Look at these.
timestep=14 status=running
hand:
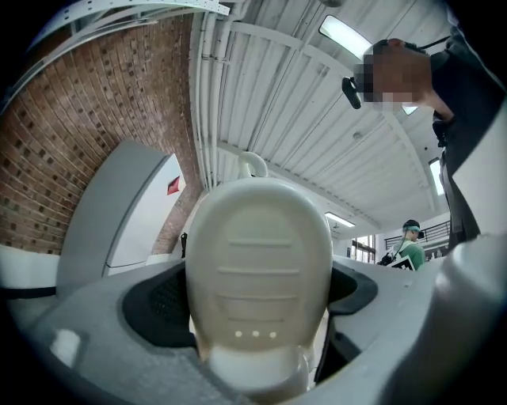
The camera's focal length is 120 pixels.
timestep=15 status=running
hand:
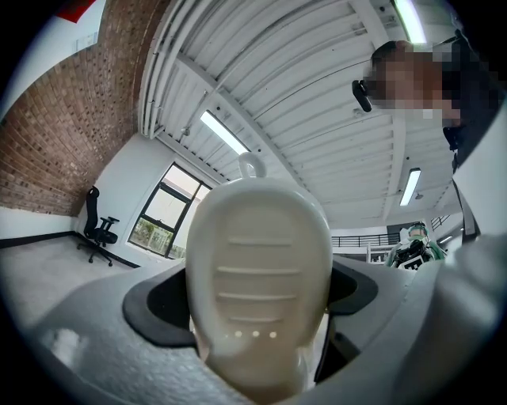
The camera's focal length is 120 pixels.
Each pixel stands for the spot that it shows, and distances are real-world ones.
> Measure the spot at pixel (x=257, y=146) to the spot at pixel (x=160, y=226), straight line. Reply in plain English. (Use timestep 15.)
In the real scene, the spot at pixel (x=257, y=146) and the spot at pixel (x=160, y=226) are separated by 9 ft, point to point.
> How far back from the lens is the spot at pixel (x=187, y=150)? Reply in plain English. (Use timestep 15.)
The spot at pixel (x=187, y=150) sits 9 ft from the camera.
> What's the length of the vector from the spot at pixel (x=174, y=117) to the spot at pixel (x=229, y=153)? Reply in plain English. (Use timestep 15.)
As the crow flies, the spot at pixel (x=174, y=117) to the spot at pixel (x=229, y=153) is 4 ft.
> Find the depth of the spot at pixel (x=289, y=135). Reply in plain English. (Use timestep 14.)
The picture puts the spot at pixel (x=289, y=135) at a depth of 6 ft.
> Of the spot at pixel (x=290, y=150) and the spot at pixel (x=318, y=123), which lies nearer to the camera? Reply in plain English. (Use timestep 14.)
From the camera's viewpoint, the closer of the spot at pixel (x=290, y=150) and the spot at pixel (x=318, y=123) is the spot at pixel (x=318, y=123).
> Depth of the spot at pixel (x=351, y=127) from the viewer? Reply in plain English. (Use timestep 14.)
Looking through the camera, the spot at pixel (x=351, y=127) is about 4 ft away.
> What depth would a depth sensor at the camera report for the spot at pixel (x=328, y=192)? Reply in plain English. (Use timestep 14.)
As far as I can tell, the spot at pixel (x=328, y=192) is 8 ft from the camera.
